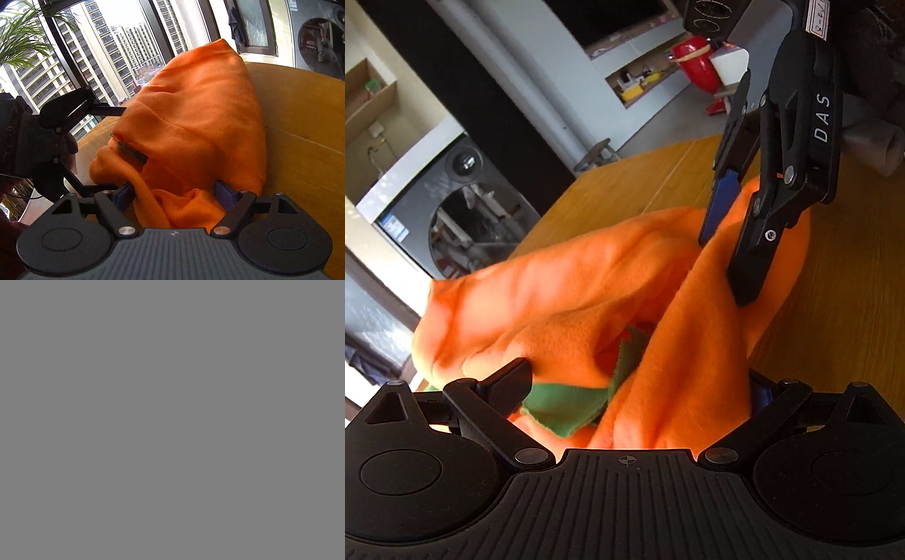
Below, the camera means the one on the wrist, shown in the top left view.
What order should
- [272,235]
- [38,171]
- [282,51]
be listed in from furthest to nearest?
[282,51], [38,171], [272,235]

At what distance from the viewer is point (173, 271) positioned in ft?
0.13

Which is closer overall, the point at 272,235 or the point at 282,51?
the point at 272,235

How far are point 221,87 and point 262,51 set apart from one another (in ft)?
4.91

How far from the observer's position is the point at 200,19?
128.6 cm

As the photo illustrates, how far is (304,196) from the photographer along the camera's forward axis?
124 mm

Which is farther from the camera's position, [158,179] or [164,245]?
[158,179]

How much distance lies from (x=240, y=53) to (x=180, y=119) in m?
1.65

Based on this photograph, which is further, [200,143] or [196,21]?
[196,21]

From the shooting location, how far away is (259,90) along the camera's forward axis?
0.27m

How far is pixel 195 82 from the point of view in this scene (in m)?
0.24

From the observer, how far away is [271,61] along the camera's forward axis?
1177 millimetres

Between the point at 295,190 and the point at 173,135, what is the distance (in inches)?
5.94

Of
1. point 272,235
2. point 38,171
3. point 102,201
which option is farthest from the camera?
point 38,171

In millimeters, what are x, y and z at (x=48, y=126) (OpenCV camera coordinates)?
(-161, -25, 158)

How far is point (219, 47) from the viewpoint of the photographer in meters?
0.26

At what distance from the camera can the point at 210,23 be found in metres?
1.26

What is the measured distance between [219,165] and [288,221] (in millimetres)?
105

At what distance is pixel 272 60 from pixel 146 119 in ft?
5.18

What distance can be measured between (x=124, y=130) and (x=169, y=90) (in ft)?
0.36

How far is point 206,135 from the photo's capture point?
0.16m

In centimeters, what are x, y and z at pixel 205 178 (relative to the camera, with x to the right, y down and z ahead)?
(3.1, 3.1, 15.4)

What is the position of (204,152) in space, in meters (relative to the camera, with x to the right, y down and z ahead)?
(0.029, 0.006, 0.153)
